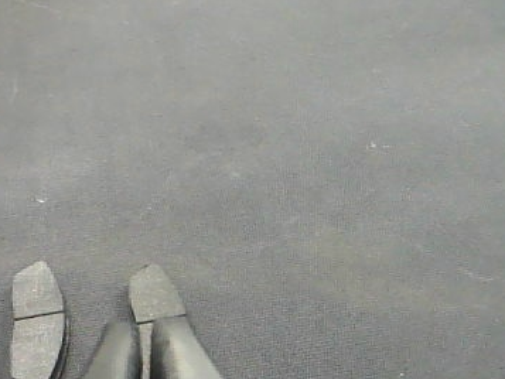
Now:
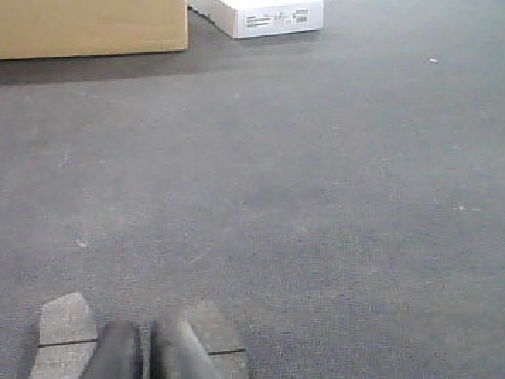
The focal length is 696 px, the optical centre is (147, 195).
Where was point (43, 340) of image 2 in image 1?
[17, 313]
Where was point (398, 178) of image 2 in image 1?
[322, 111]
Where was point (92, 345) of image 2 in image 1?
[61, 317]
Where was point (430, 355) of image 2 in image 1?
[334, 306]
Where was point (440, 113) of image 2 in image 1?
[366, 25]
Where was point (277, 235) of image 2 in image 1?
[214, 182]
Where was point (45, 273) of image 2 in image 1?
[11, 234]
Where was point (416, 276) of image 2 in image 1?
[329, 224]
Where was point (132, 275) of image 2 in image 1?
[88, 232]
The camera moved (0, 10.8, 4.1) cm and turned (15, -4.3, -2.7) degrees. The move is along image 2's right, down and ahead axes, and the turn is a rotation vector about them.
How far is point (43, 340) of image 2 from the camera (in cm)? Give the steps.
Same point in image 1: (17, 313)
Lens distortion: small
Corrected for the turn = (17, 313) rotated by (-15, 4.3, 2.7) degrees = (52, 506)
Parallax in y = 506 - 340 = 166 px
Pixels from centre = 506 - 195 = 311 px
Depth = (focal length * move down - pixels from centre * move ahead) / parallax = (696 * 10.8 - 311 * 4.1) / 166 = (7516.8 - 1275.1) / 166 = 6241.7 / 166 = 37.6 cm
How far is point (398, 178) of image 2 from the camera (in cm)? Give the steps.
Same point in image 1: (322, 111)
Lens distortion: small
Corrected for the turn = (322, 111) rotated by (-15, 4.3, 2.7) degrees = (379, 304)
Parallax in y = 304 - 178 = 126 px
Pixels from centre = 304 - 195 = 109 px
Depth = (focal length * move down - pixels from centre * move ahead) / parallax = (696 * 10.8 - 109 * 4.1) / 126 = (7516.8 - 446.9) / 126 = 7069.9 / 126 = 56.1 cm
